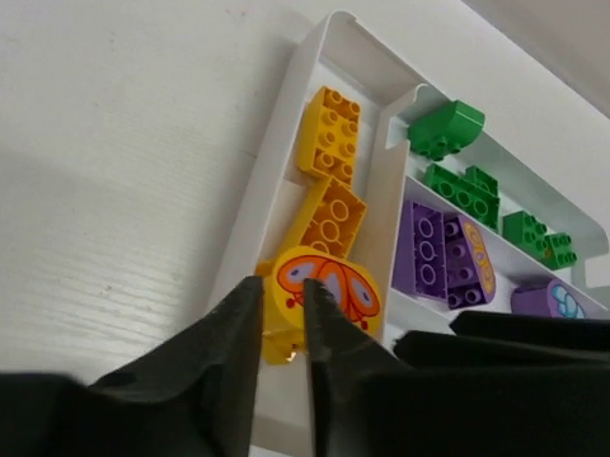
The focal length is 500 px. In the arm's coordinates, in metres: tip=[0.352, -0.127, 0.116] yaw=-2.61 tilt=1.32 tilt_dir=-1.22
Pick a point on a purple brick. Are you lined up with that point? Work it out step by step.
Purple brick: at (472, 274)
Going straight down, the gripper lands at: (163, 340)
Gap right in the image ≈ 0.194 m
Gap up in the image ≈ 0.056 m
Image right, in the arm's axes = (cos(yaw), sin(yaw)) = (cos(-2.61), sin(-2.61)) = (-0.862, -0.507)
Image up, in the arm's axes = (-sin(yaw), cos(yaw)) = (0.507, -0.862)
Move = gap right × image right + gap up × image up = 0.194 × (-0.862, -0.507) + 0.056 × (0.507, -0.862) = (-0.139, -0.147) m
New position = tip + move = (0.352, -0.127) + (-0.139, -0.147) = (0.213, -0.274) m
Length of the move = √((-0.139)² + (-0.147)²) = 0.202 m
Lined up (within 0.02 m)? 0.202 ≥ 0.02, so no
